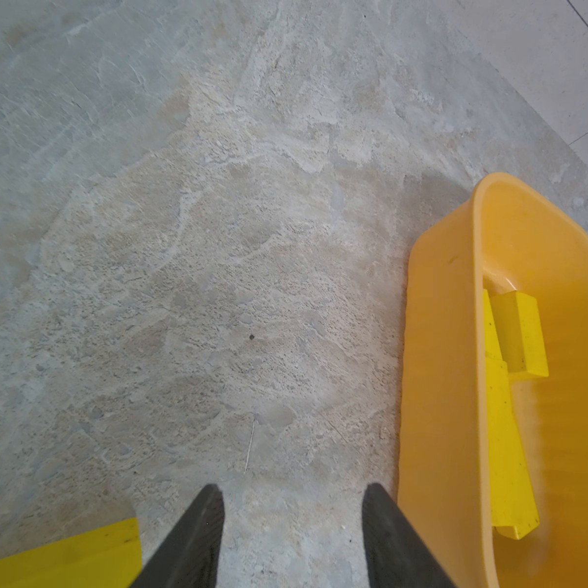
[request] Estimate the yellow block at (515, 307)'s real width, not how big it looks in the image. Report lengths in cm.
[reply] 3.4
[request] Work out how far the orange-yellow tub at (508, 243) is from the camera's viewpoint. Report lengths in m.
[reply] 0.258
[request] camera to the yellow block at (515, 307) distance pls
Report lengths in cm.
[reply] 24.3
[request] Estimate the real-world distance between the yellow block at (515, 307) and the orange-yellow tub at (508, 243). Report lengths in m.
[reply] 0.049
